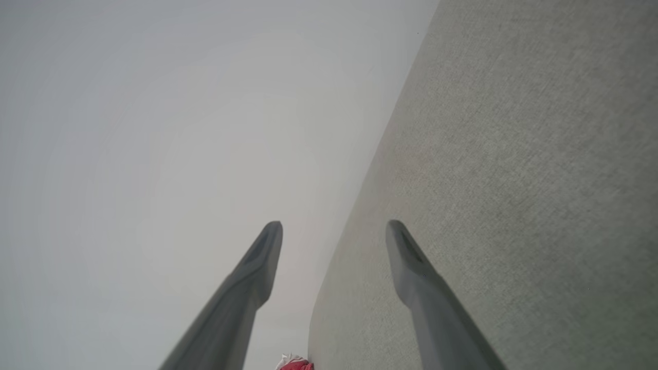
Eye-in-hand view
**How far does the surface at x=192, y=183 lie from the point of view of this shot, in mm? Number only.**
659

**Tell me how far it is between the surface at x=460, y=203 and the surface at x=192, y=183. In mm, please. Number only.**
654

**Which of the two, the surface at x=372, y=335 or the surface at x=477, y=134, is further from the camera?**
surface at x=372, y=335

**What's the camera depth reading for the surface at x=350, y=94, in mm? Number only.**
545

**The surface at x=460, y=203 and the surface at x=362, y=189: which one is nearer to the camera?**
surface at x=460, y=203

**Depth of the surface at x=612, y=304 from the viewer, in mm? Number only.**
100

